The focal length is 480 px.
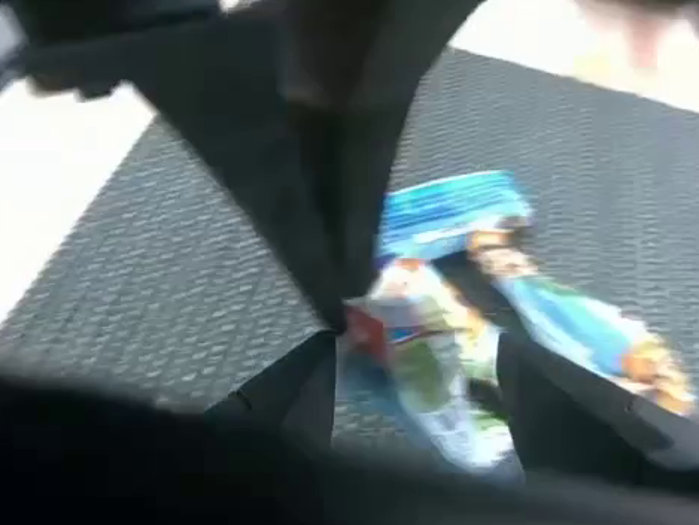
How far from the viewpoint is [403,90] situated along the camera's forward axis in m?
0.081

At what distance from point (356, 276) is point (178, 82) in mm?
55

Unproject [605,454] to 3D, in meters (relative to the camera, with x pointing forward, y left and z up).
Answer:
(0.064, -0.035, -0.026)

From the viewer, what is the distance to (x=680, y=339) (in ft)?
0.757

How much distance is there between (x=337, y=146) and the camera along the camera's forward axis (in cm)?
8.4

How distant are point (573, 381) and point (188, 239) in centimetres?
20.3

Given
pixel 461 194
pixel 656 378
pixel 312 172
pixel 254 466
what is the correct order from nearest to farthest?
pixel 254 466 → pixel 312 172 → pixel 656 378 → pixel 461 194

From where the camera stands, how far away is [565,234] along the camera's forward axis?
0.847ft

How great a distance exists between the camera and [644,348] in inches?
7.74

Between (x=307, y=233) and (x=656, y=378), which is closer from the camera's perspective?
(x=307, y=233)

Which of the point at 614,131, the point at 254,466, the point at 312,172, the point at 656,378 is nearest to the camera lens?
the point at 254,466

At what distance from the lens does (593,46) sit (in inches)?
13.63

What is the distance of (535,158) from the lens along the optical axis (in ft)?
0.936

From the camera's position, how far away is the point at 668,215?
0.270 m

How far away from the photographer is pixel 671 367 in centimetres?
19.7

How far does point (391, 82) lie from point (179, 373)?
0.169 m

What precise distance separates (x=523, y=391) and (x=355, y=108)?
0.060 metres

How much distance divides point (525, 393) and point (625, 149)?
10.50 inches

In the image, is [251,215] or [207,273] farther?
[207,273]

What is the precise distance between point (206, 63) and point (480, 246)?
0.570 ft

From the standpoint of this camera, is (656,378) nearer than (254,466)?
No

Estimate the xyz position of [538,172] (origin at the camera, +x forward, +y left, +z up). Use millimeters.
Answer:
(280, -111, 53)

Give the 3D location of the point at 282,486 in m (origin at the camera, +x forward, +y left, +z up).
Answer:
(0.065, 0.009, -0.030)
